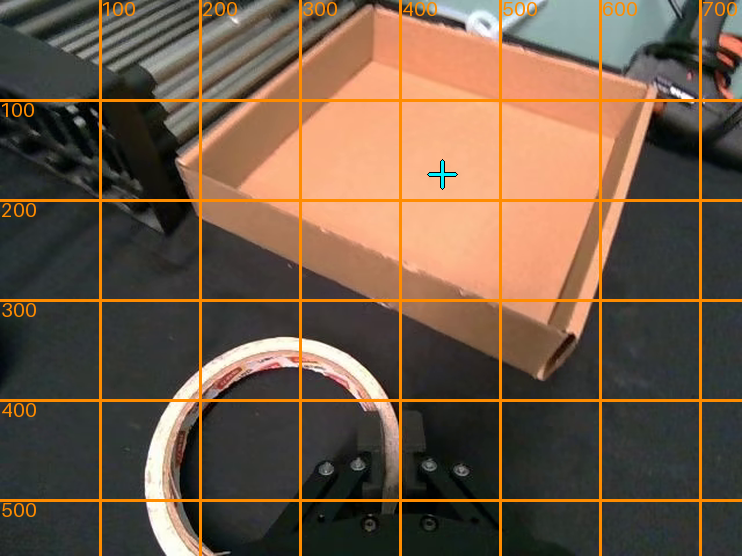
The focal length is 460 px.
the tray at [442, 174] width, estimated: 7.9 in.
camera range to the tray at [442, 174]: 10.9 in.
